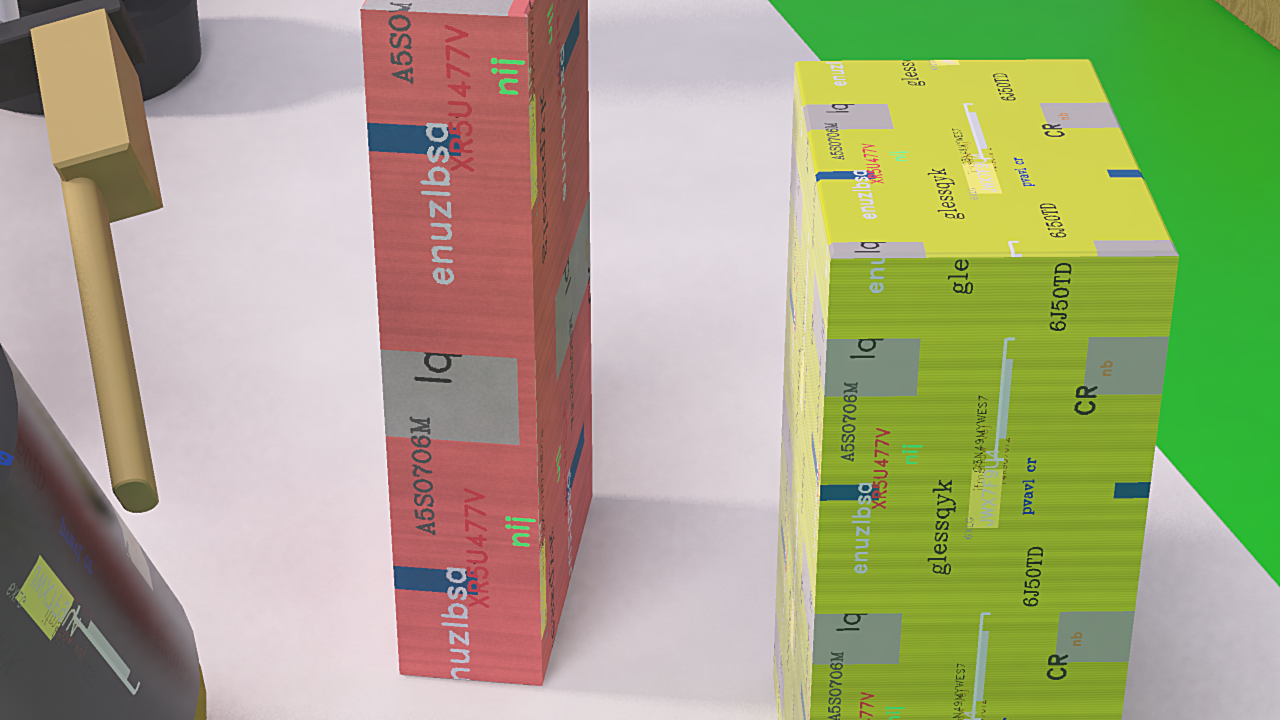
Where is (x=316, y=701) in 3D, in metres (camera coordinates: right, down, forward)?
(-0.082, 0.087, 0.622)

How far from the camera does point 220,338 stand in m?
0.79

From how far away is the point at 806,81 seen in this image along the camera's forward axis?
536mm

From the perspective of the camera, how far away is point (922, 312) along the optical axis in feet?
1.54

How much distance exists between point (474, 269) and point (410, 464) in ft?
0.19

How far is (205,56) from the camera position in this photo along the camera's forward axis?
98.8 centimetres

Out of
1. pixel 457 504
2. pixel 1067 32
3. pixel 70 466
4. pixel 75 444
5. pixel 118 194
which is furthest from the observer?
pixel 1067 32

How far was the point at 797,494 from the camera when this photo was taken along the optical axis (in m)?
0.55

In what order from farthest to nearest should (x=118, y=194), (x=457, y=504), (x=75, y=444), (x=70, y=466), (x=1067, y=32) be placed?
(x=1067, y=32)
(x=75, y=444)
(x=457, y=504)
(x=118, y=194)
(x=70, y=466)

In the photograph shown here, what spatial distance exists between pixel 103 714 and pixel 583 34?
0.22 m

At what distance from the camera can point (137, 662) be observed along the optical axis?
1.683ft

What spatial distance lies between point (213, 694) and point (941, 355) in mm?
240

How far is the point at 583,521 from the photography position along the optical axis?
68.8 cm

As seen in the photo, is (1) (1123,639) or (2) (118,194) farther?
(2) (118,194)

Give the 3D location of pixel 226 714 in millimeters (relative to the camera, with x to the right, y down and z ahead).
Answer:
(-104, 89, 618)

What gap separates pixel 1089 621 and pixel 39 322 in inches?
16.24

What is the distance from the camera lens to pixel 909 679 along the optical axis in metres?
0.51

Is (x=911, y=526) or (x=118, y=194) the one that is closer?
(x=911, y=526)

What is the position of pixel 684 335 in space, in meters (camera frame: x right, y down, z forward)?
(0.014, -0.008, 0.788)

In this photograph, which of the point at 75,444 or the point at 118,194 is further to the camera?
the point at 75,444

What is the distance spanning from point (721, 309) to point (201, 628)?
228 millimetres

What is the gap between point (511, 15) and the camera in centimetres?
53.7

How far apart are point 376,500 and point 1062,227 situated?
0.29 metres
